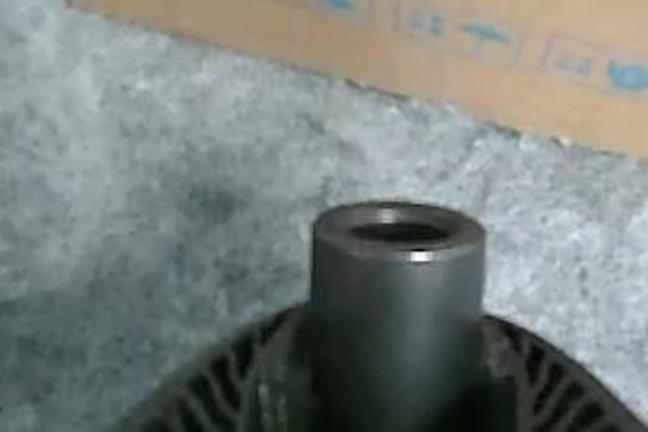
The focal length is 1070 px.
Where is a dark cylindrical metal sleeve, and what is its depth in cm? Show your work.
Position in the image: (397, 269)
Edges: (312, 383), (478, 383)
Size in the image = 478 - 312 = 166 px
Real size: about 1.8 cm
Distance from the camera = focal length * real size / size in the image = 1070 * 1.8 / 166 = 11.6 cm
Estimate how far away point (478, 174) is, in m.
0.173
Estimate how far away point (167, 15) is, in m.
0.172
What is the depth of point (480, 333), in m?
0.119
